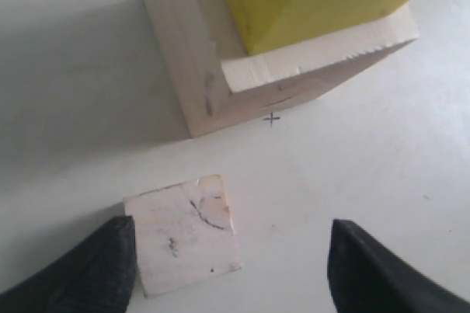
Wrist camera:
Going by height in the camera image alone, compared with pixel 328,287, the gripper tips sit higher.
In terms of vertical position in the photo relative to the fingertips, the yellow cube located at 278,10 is further up.
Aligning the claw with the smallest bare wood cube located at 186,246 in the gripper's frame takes 2 centimetres to the left and 2 centimetres down.
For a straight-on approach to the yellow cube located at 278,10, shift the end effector 1 centimetre to the right and 7 centimetres up.
